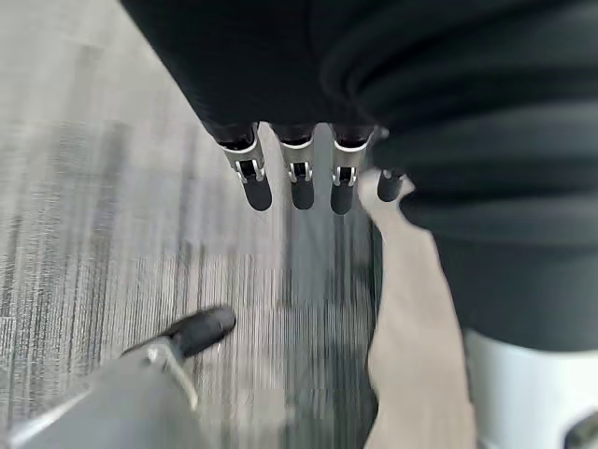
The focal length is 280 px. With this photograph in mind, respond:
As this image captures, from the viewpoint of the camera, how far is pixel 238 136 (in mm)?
116

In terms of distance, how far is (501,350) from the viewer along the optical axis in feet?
0.20

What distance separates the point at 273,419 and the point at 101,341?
0.34m

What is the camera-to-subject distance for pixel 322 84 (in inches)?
2.77

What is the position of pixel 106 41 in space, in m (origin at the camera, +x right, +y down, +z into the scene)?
(-0.387, -0.372, 0.547)

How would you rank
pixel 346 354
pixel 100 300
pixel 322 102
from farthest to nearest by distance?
1. pixel 346 354
2. pixel 100 300
3. pixel 322 102

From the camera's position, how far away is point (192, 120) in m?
0.58

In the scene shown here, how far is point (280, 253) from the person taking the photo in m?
0.59

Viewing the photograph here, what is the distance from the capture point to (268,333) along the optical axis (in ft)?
1.85

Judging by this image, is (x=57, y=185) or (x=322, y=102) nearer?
(x=322, y=102)

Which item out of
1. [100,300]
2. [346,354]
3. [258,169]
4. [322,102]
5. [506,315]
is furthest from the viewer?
[346,354]

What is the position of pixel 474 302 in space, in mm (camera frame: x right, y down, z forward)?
(39, 16, 66)

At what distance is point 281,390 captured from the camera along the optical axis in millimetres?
555

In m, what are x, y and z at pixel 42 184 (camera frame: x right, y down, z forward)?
(-0.459, -0.085, 0.491)

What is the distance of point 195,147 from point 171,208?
133mm

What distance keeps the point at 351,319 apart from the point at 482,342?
0.58 m

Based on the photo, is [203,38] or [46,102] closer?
[203,38]

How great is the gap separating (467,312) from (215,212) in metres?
0.55

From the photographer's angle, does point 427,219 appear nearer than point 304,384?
Yes

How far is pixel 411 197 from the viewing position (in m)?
0.07

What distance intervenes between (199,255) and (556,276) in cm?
55.6

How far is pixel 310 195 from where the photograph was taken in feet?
0.59
